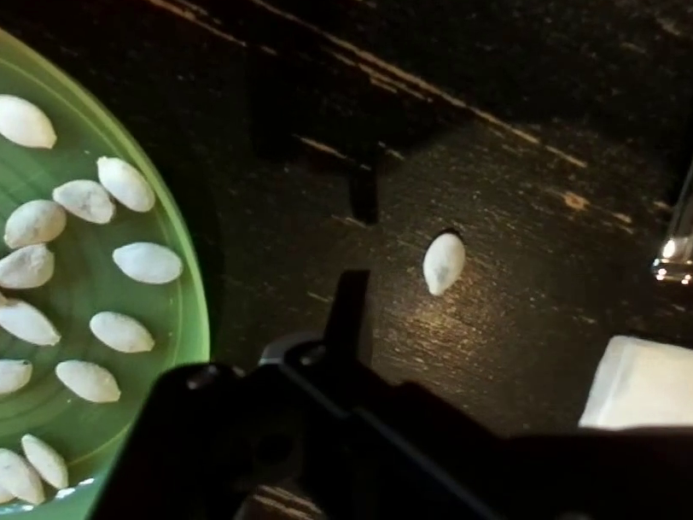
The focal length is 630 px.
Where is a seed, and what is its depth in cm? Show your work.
Position in the image: (84, 377)
Opposite edges: (57, 365), (119, 396)
Size in the image = √((119 − 57)² + (396 − 365)²) = 69 px
Physical size ≈ 2.1 cm
Distance = focal length × physical size ÷ size in the image = 630 × 2.1 ÷ 69 = 19.2 cm
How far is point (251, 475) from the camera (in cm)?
11.4
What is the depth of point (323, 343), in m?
0.120
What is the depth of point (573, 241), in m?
0.194
